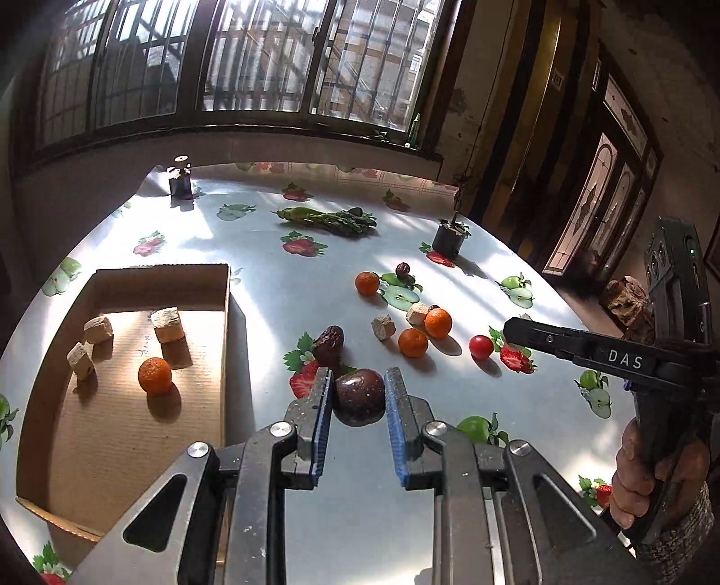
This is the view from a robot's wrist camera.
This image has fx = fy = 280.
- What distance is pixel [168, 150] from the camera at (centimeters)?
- Close to 93.0 centimeters.
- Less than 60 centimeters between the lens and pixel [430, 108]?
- Nope.
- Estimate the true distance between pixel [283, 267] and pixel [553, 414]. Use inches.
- It's about 16.4 inches.
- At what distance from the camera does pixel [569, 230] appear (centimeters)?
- 210.5 centimeters, roughly.
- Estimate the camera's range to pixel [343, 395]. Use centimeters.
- 11.1 centimeters or so.
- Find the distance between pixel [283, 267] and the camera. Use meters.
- Roughly 0.380 meters from the viewpoint.
